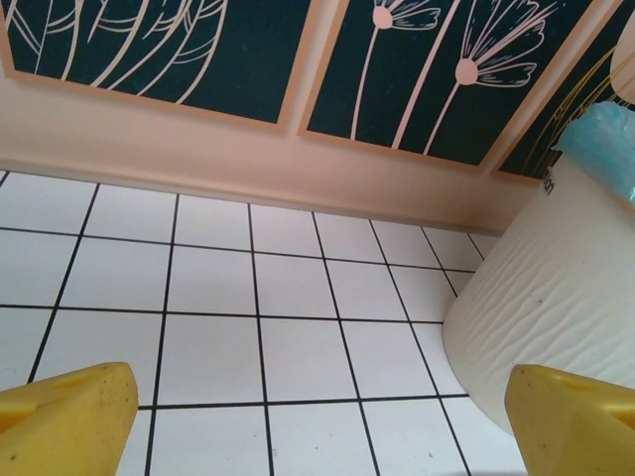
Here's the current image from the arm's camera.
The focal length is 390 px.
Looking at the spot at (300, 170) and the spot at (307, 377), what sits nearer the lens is the spot at (307, 377).
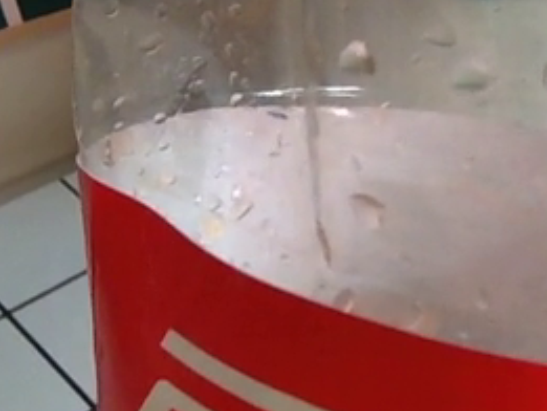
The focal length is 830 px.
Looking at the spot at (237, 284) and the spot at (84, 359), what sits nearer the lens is the spot at (237, 284).
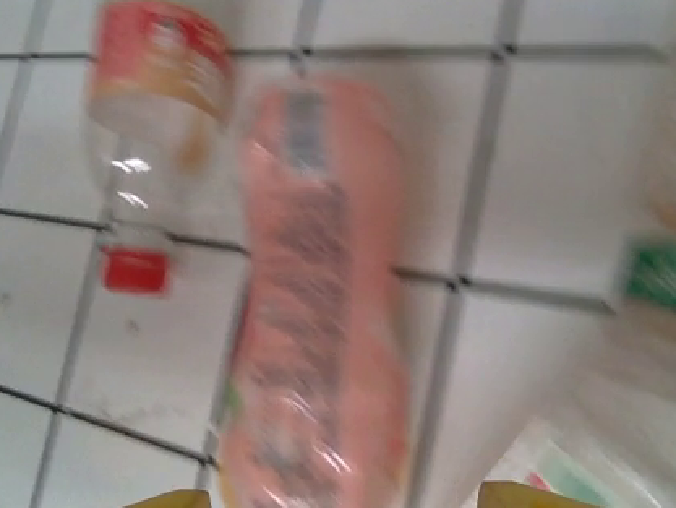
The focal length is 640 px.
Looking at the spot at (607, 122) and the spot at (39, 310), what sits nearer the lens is the spot at (607, 122).
